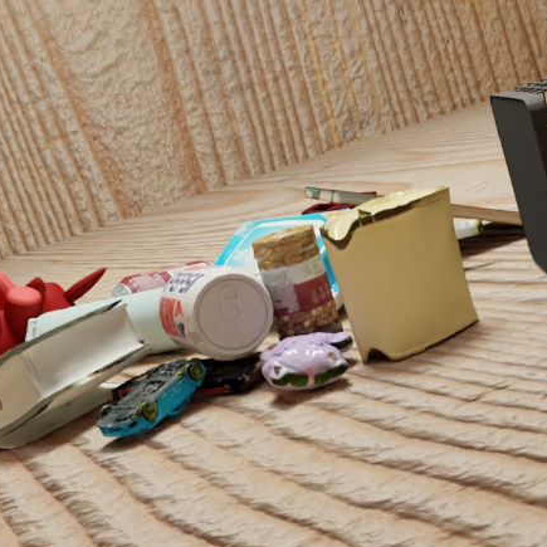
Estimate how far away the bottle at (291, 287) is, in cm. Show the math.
Edges: (281, 229), (311, 333)
Actual size ≈ 9.2 cm
Apparent size = √((311 - 281)² + (333 - 229)²) = 108 px
Focal length ≈ 1150 px
Depth = focal length · actual size / apparent size = 1150 · 9.2 / 108 = 98.0 cm
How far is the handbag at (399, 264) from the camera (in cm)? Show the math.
Edges: (376, 197), (421, 352)
Actual size ≈ 12.8 cm
Apparent size = √((421 - 376)² + (352 - 197)²) = 161 px
Depth = focal length · actual size / apparent size = 1150 · 12.8 / 161 = 91.4 cm
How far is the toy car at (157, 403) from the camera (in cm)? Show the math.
Edges: (98, 427), (205, 368)
Actual size ≈ 9.6 cm
Apparent size = √((205 - 98)² + (427 - 368)²) = 122 px
Depth = focal length · actual size / apparent size = 1150 · 9.6 / 122 = 90.5 cm
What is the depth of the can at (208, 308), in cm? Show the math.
Edges: (158, 313), (273, 313)
Actual size ≈ 9.9 cm
Apparent size = 273 - 158 = 115 px
Depth = focal length · actual size / apparent size = 1150 · 9.9 / 115 = 99.0 cm
